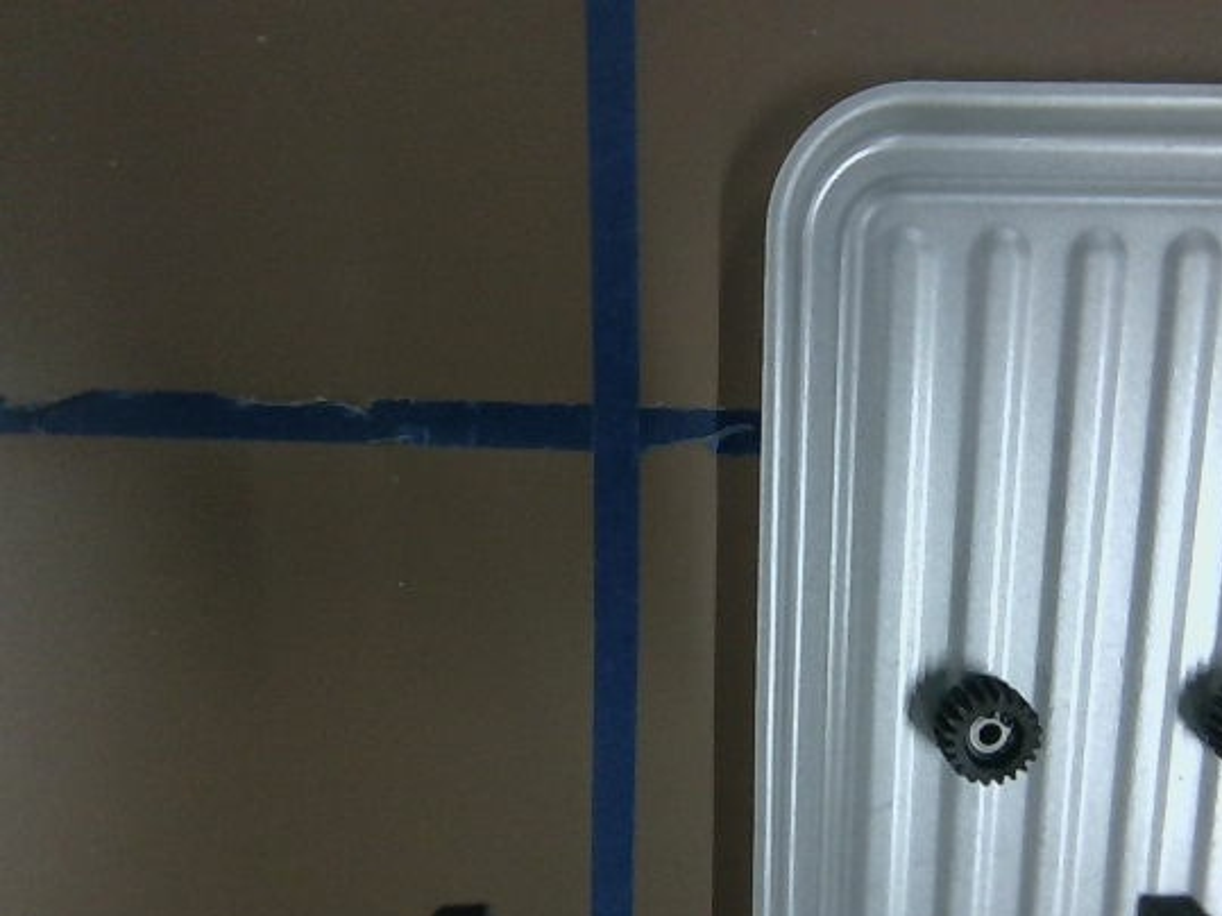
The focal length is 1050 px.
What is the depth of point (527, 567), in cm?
23.1
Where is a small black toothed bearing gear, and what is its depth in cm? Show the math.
Pixel: (989, 735)
Edges: (948, 693), (1023, 768)
Apparent size = √((1023 - 948)² + (768 - 693)²) = 106 px
True size ≈ 2.2 cm
Distance = focal length × true size / apparent size = 1050 × 2.2 / 106 = 21.8 cm
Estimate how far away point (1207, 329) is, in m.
0.221
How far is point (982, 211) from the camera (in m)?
0.216
